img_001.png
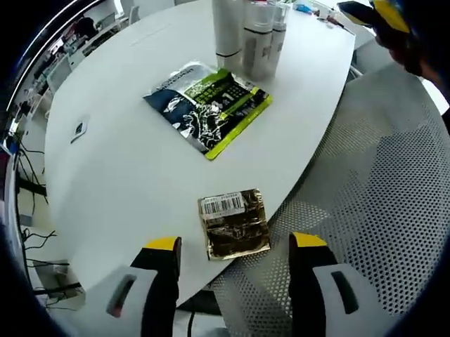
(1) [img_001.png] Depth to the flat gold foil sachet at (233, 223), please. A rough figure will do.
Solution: ~0.14 meters.
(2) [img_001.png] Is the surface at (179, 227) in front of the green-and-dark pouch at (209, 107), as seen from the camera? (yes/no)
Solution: Yes.
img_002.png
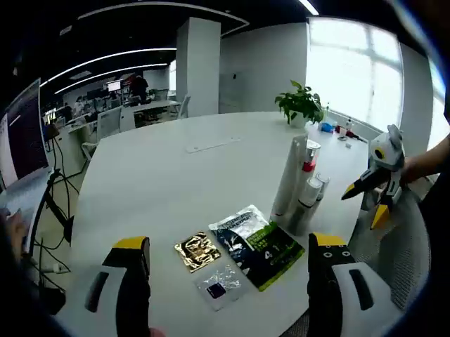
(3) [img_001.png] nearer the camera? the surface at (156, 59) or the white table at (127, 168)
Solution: The white table at (127, 168).
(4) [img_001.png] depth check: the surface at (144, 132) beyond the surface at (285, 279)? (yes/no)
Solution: Yes.
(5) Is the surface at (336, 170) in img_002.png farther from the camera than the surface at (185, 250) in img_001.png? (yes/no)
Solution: Yes.
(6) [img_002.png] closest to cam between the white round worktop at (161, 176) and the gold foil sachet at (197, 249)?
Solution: The gold foil sachet.
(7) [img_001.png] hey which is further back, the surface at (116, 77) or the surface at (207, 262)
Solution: The surface at (116, 77).
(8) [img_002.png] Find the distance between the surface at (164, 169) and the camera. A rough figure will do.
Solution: ~0.45 meters.
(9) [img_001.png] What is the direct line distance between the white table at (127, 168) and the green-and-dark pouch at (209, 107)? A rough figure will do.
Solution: ~0.13 meters.
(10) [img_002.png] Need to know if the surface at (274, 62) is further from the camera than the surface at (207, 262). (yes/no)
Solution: Yes.
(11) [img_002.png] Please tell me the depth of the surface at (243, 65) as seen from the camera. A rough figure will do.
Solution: ~2.81 meters.
